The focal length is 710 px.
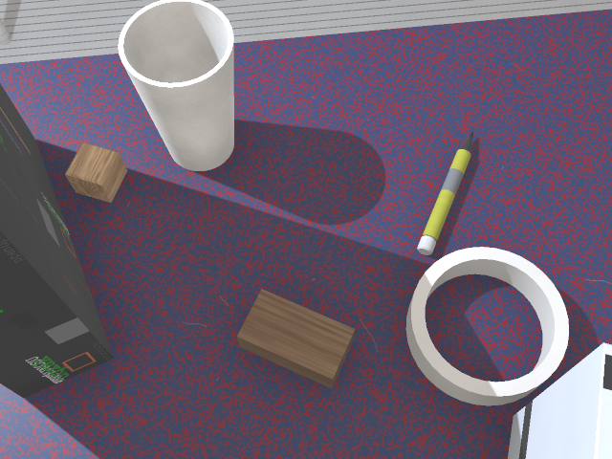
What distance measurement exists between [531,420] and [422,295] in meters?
0.094

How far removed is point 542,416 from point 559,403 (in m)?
0.027

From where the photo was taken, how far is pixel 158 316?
444 mm

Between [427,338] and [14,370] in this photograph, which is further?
[427,338]

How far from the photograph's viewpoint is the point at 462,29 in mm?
546

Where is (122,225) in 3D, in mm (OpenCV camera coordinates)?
(-122, -3, 473)

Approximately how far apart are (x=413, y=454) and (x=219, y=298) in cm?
15.1

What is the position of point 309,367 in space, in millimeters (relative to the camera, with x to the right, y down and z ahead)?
(2, 79, 408)

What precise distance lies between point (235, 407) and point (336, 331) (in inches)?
2.95

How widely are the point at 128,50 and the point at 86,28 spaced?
53.32 inches

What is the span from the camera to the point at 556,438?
321mm

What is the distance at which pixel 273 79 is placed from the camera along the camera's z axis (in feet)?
1.726

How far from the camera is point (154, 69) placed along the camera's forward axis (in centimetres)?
45.0

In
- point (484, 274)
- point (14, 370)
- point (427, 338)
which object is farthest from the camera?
point (484, 274)

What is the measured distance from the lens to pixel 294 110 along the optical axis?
51.4 cm

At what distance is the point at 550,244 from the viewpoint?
1.526ft

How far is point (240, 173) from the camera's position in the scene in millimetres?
490

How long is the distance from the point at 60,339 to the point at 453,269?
0.233 meters

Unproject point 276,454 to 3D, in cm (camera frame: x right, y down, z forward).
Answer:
(-1.7, 12.9, 40.7)

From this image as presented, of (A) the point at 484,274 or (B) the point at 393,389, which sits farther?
(A) the point at 484,274

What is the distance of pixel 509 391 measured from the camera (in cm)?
39.8

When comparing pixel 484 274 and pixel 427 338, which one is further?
pixel 484 274

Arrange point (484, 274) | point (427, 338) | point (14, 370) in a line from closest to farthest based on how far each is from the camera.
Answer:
point (14, 370)
point (427, 338)
point (484, 274)
